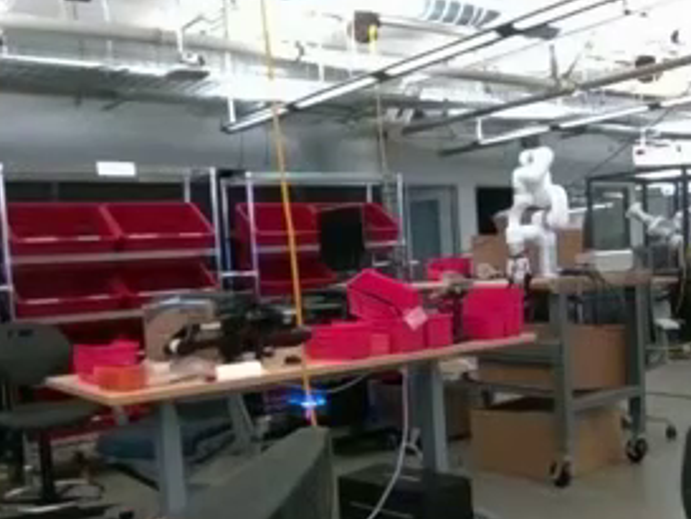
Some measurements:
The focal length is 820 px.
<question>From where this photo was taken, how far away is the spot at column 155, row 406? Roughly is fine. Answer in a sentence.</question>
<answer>From the viewpoint of this photo, the spot at column 155, row 406 is 2.5 m away.</answer>
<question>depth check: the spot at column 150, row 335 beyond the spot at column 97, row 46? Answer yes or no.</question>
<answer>No.</answer>
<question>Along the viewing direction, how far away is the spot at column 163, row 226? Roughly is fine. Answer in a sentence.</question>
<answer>Seen from the camera, the spot at column 163, row 226 lies at a depth of 3.8 m.</answer>
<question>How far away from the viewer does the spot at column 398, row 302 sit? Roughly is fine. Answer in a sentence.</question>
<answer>From the viewpoint of this photo, the spot at column 398, row 302 is 2.8 m away.</answer>
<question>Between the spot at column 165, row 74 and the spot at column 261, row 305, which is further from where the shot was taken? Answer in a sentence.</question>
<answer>Between the spot at column 165, row 74 and the spot at column 261, row 305, the one that lies farther from the camera is the spot at column 165, row 74.</answer>
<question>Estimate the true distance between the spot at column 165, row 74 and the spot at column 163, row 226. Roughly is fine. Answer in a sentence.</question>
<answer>The spot at column 165, row 74 and the spot at column 163, row 226 sit about 1.3 m from each other.</answer>
